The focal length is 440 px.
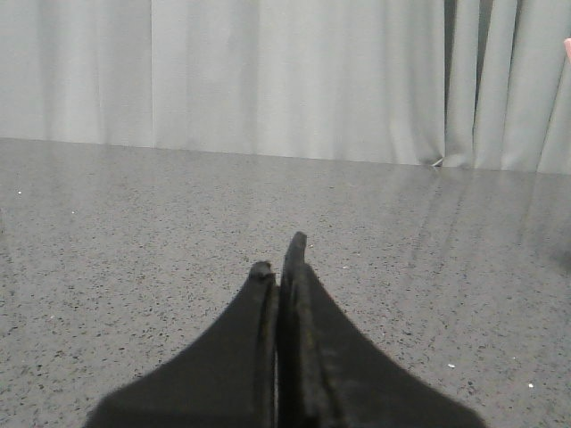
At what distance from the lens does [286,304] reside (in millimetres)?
108

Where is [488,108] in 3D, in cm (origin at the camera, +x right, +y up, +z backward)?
(35.8, 15.2, -77.9)

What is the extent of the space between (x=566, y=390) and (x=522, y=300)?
4.14 inches

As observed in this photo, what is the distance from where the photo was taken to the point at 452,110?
0.774 m

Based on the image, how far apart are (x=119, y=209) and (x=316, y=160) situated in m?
0.395

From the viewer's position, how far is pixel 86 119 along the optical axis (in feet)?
2.536

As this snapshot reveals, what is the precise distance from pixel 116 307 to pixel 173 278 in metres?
0.052

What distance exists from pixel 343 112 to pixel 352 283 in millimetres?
476

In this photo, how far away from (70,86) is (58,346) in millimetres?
613

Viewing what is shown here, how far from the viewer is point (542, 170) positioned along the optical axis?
2.689 feet

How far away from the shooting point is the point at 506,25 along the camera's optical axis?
0.733 meters

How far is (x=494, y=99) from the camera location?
0.775m

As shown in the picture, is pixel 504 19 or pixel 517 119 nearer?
pixel 504 19

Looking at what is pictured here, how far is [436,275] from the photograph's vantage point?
0.380 metres

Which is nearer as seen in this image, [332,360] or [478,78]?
[332,360]

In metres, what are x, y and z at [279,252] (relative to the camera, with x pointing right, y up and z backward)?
(-0.006, -0.054, -0.404)

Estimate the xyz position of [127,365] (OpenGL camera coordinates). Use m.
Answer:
(-0.089, -0.096, -0.247)

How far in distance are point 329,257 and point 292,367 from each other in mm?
318

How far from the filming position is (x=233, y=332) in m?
0.082

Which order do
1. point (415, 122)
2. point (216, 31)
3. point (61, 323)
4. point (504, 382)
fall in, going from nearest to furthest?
point (504, 382), point (61, 323), point (216, 31), point (415, 122)

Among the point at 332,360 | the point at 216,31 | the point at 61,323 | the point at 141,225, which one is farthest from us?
the point at 216,31

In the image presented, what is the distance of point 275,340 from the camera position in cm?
10.1

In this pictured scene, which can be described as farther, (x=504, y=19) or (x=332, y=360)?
(x=504, y=19)
